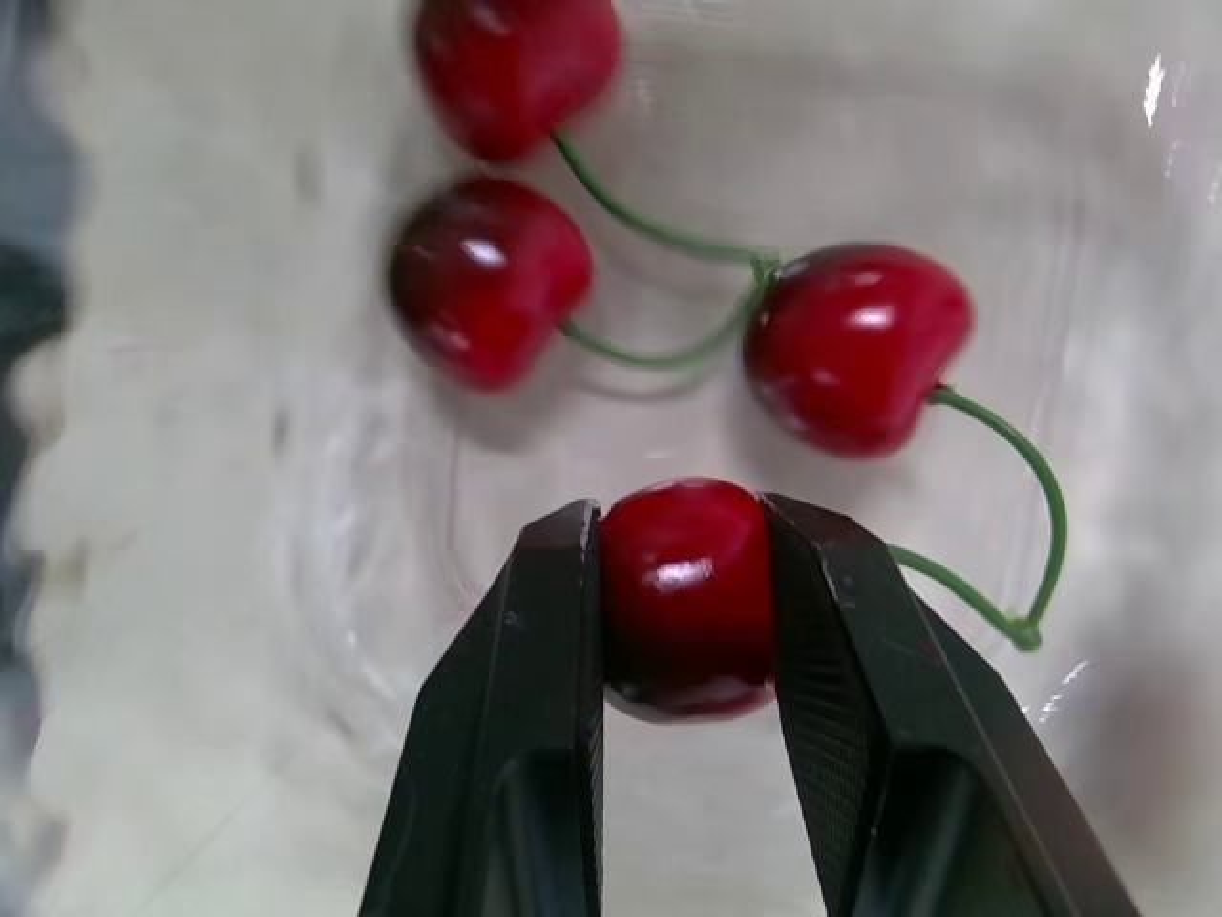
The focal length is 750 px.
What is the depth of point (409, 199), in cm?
12.9
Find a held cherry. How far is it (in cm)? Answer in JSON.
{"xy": [688, 595], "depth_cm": 8.5}
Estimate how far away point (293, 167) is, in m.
0.131
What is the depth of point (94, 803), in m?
0.143
